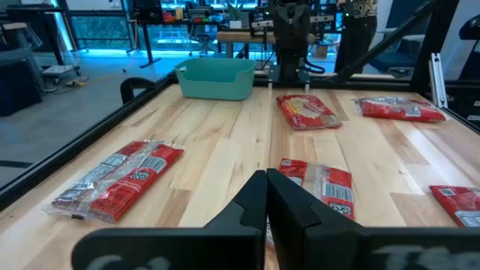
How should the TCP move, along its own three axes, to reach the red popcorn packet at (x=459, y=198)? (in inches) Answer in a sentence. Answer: Move 10.2 inches right, 4.6 inches down and 6.2 inches forward.
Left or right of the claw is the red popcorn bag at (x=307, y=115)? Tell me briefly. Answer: Right!
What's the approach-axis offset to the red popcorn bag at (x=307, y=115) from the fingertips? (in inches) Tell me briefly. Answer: The red popcorn bag at (x=307, y=115): 15.6 inches.
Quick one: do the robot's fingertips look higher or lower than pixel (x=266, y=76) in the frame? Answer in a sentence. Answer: In the frame, the robot's fingertips appear lower than pixel (x=266, y=76).
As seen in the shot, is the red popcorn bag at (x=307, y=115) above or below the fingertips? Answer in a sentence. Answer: In the shot, the red popcorn bag at (x=307, y=115) is above the fingertips.
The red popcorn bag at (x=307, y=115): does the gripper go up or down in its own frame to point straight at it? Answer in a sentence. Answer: To aim directly at the red popcorn bag at (x=307, y=115), the end effector must shift, in its own frame, down.
